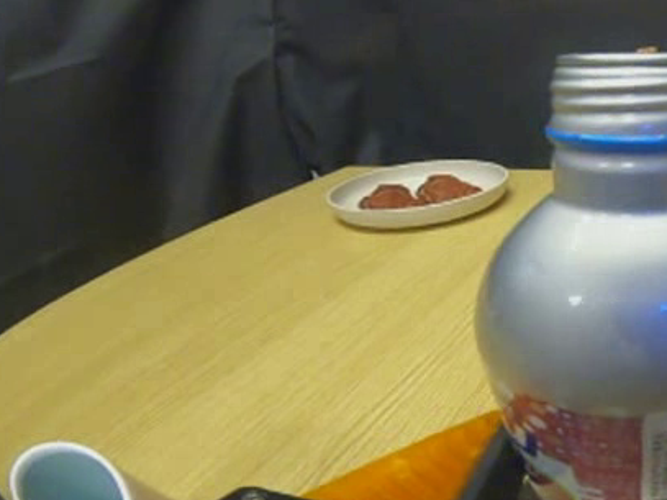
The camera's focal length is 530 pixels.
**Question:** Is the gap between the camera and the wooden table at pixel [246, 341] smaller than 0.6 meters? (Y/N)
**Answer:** Y.

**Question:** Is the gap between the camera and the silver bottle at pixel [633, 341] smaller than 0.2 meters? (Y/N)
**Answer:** Y.

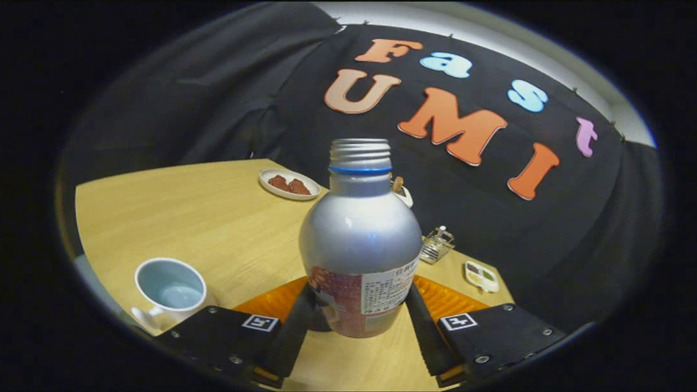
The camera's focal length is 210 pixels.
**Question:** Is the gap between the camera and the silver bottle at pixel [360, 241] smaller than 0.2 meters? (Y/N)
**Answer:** Y.

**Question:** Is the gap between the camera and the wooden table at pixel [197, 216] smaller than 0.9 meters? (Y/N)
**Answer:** Y.

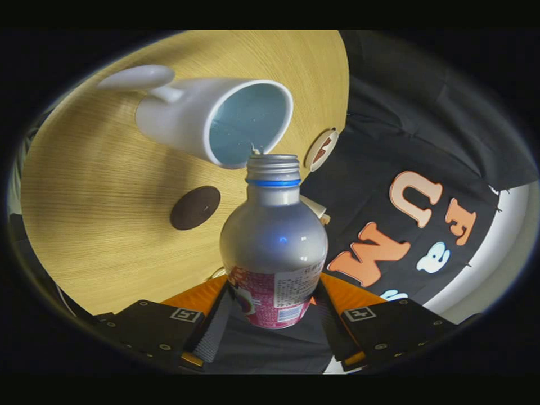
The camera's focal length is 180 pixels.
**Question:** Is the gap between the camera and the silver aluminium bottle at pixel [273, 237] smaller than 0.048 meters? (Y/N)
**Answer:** N.

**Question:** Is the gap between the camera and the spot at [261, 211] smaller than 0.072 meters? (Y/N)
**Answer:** N.

